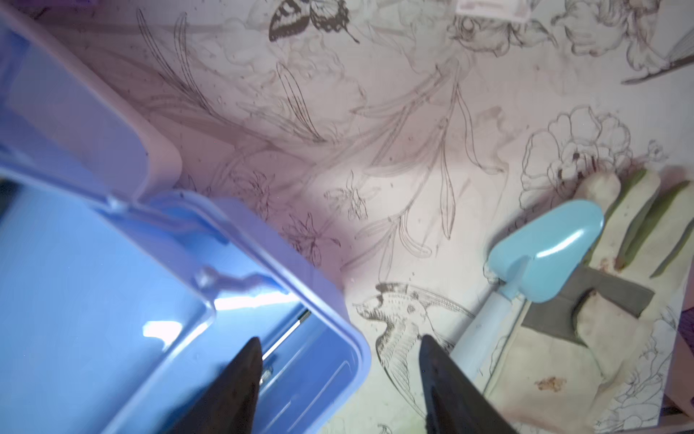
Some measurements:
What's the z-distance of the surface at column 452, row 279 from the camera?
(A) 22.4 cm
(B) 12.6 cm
A
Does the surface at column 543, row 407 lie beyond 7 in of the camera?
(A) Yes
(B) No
A
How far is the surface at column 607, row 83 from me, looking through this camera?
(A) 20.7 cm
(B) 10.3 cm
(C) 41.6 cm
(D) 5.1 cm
A
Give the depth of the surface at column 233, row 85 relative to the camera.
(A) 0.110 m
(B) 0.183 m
B
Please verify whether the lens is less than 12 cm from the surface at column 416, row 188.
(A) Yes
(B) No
B
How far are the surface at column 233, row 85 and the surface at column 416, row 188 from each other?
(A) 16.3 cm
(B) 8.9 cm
A
